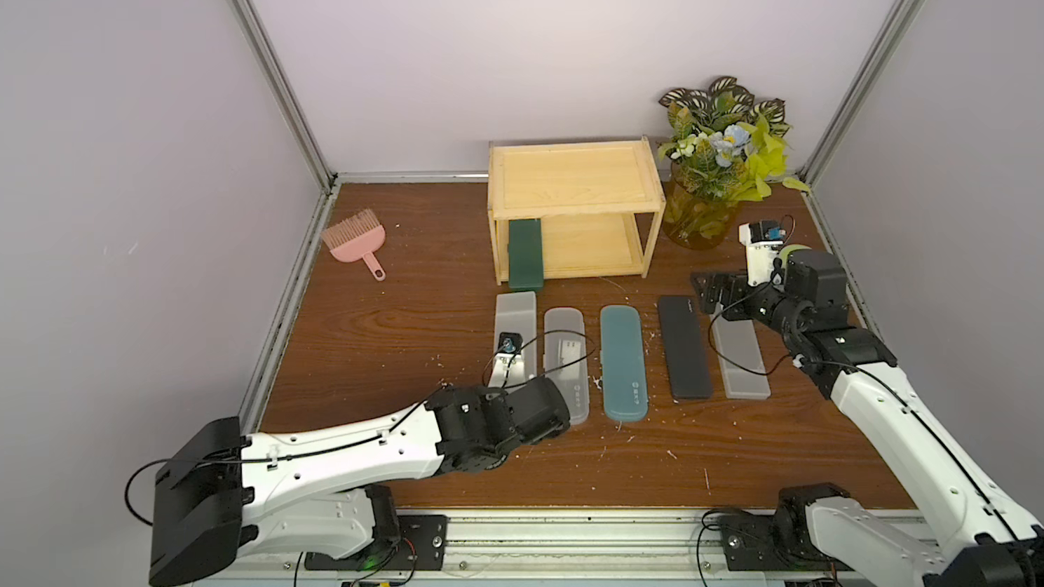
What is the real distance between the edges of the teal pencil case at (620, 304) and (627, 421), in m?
0.217
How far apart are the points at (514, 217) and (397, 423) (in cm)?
44.1
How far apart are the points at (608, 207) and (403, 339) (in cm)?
46.0
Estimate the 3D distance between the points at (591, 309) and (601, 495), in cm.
32.4
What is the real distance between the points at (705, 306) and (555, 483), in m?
0.366
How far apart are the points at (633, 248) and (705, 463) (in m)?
0.424
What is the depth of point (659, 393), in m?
0.894
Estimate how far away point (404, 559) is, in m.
0.735
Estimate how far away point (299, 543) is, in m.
0.558
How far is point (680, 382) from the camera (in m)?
0.903
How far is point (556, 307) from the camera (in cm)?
98.0
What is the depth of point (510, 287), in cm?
99.5
